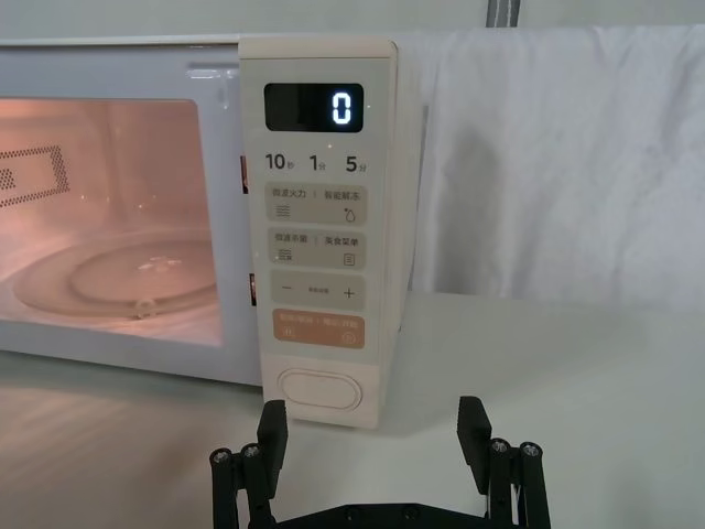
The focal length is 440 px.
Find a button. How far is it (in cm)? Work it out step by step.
Position in the image: (304, 386)
Edges: (277, 383), (361, 394)
Size in pixels = sqrt((361 - 277)**2 + (394 - 383)**2) = 85 px
Physical size ~ 5.8 cm
Distance = focal length * physical size / size in pixels = 440 * 5.8 / 85 = 30.0 cm
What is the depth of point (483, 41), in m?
0.50
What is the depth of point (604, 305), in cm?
58.1
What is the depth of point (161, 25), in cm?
73.4
